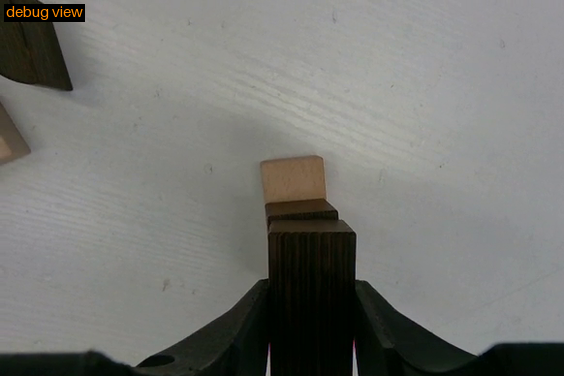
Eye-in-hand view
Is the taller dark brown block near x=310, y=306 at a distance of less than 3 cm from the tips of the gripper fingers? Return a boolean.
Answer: True
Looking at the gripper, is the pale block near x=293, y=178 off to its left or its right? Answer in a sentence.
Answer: With respect to the fingers, the pale block near x=293, y=178 is located on the left.
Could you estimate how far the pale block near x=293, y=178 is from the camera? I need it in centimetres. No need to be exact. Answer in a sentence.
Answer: The depth of the pale block near x=293, y=178 is 18 cm.
